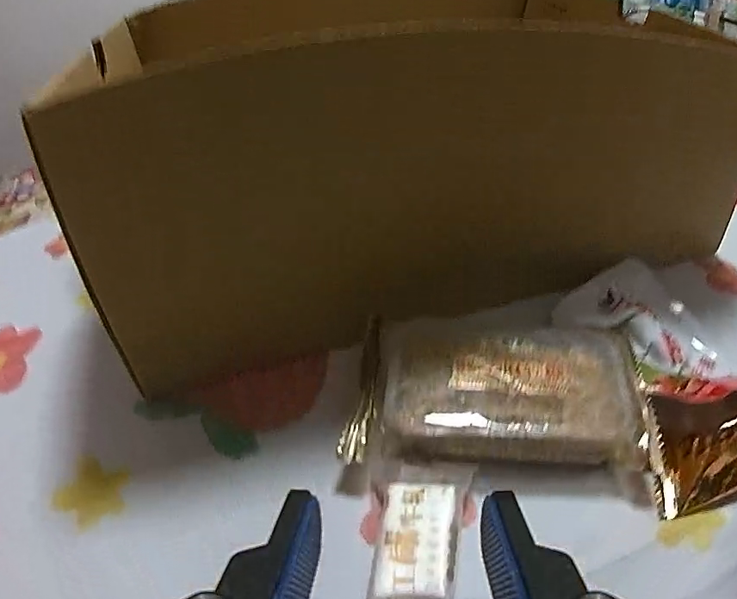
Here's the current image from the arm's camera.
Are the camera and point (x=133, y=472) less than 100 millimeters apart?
Nope.
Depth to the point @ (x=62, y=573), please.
Approximately 140 millimeters.
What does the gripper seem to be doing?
It seems to be picking up or placing a small white packet.
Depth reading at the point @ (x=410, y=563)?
Approximately 128 millimeters.
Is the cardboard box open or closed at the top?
The cardboard box is open at the top.
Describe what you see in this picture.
A brown cardboard box stands on a white cloth with a colourful flower and star pattern, with several wrapped packets in front of it and two dark gripper fingers at the bottom edge.
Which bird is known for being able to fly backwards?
The hummingbird
